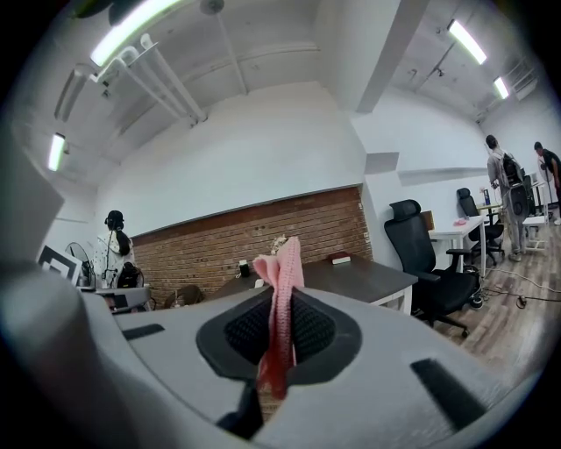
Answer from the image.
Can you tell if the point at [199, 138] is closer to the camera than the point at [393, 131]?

no

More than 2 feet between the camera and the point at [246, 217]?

yes

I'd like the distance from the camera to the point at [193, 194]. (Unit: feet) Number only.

4.2

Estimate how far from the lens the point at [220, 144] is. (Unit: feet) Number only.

4.3

